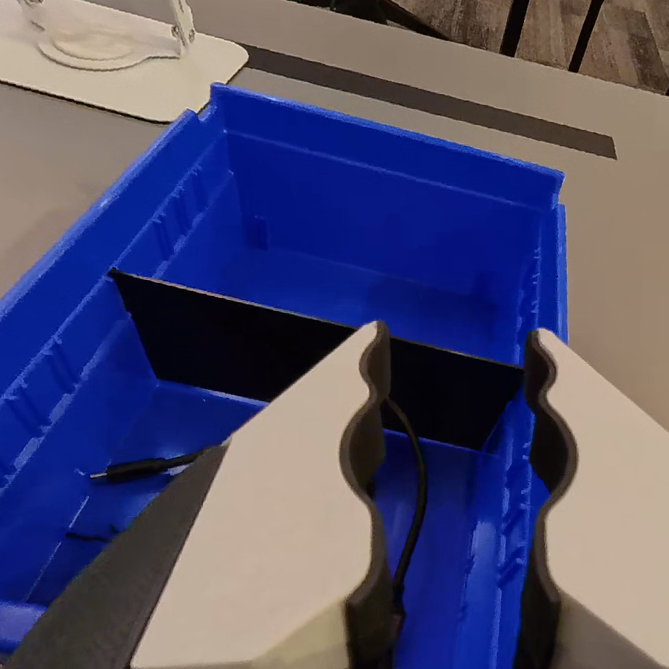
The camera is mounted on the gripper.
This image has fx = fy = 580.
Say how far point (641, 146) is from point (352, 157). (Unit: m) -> Looks like 0.396 metres.
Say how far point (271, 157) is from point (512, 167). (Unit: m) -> Looks like 0.148 metres.
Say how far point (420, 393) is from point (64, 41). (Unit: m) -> Looks like 0.486 metres.
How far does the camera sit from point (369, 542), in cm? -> The depth is 7.5 centimetres.
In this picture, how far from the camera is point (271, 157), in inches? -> Approximately 15.1 inches.
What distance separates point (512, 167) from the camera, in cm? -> The camera is 34.2 centimetres from point (512, 167).
